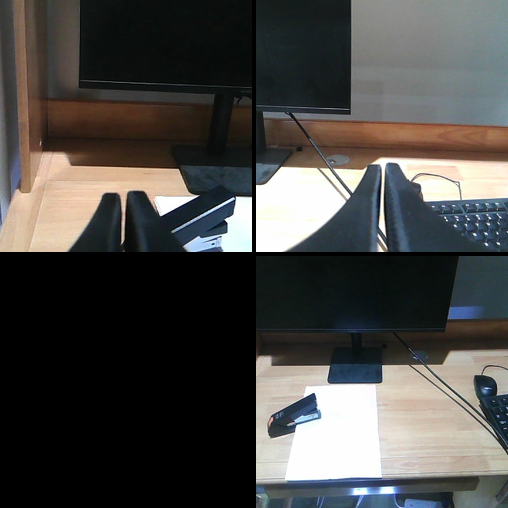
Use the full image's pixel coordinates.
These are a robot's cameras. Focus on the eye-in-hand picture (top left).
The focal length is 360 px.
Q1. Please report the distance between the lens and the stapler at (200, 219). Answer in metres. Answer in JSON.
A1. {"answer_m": 0.399}

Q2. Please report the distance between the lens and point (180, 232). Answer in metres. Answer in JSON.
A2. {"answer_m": 0.393}

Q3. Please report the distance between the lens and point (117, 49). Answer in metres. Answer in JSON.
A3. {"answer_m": 0.533}

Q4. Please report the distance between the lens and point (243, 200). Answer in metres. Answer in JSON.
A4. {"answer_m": 0.564}

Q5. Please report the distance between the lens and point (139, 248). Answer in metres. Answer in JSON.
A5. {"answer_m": 0.083}

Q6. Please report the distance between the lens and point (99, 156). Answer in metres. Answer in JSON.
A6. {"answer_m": 0.680}

